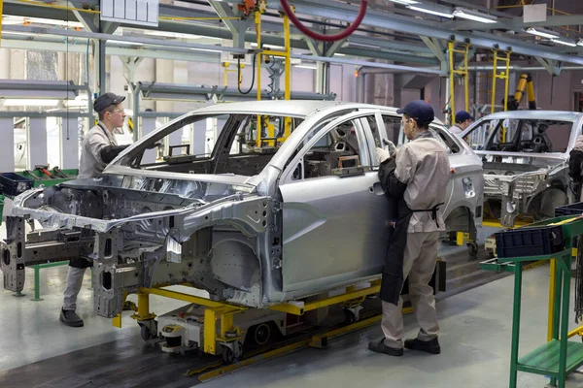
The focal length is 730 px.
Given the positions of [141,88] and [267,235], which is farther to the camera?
[141,88]

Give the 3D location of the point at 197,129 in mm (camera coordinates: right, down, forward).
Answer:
(-1521, -1048, 11883)

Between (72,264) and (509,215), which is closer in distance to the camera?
(72,264)

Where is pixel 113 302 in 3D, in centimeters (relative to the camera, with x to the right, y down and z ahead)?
(-102, 62, 419)

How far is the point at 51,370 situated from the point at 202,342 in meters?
1.01

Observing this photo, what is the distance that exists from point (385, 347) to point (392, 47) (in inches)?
424

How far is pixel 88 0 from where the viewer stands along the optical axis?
7.66m

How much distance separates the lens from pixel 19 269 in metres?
4.72

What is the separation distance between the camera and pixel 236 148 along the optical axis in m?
7.09

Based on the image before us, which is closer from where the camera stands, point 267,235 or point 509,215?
point 267,235

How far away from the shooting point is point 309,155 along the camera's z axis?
20.1ft

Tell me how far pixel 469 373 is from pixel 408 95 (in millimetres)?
17694

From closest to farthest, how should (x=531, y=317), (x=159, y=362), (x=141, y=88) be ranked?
(x=159, y=362), (x=531, y=317), (x=141, y=88)

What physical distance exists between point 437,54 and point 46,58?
32.8 ft

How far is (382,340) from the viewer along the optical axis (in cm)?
538

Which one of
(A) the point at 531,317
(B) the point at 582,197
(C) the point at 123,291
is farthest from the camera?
(B) the point at 582,197

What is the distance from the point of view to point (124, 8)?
7246mm

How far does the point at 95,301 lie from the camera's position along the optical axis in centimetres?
423

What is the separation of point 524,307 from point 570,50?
35.2ft

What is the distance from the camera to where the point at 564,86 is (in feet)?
73.3

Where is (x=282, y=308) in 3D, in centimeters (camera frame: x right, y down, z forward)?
(-6, 79, 502)

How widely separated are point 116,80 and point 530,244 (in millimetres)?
15576

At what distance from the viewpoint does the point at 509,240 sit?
160 inches
